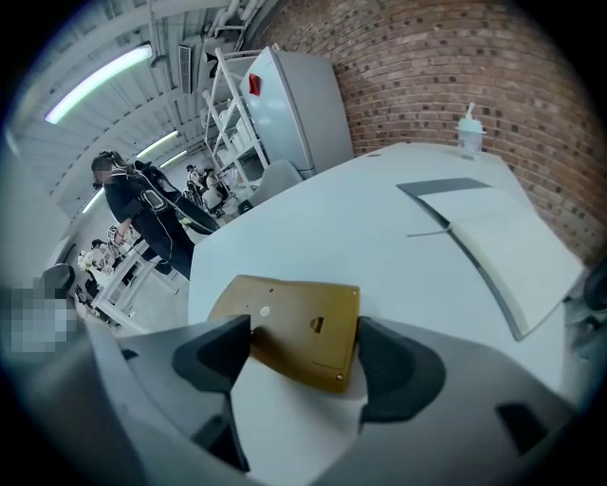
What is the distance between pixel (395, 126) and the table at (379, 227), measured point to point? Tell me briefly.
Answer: The estimated distance from the table at (379, 227) to pixel (395, 126) is 118.5 cm.
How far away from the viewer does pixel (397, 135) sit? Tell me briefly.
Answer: The estimated depth of pixel (397, 135) from the camera is 81.7 cm.
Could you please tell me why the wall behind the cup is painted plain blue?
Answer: It's actually a brick wall.
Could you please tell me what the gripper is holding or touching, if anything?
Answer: The gripper has a flat, yellowish-brown object between its fingers.
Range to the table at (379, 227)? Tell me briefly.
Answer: The z-distance from the camera to the table at (379, 227) is 20.1 cm.
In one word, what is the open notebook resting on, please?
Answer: Table
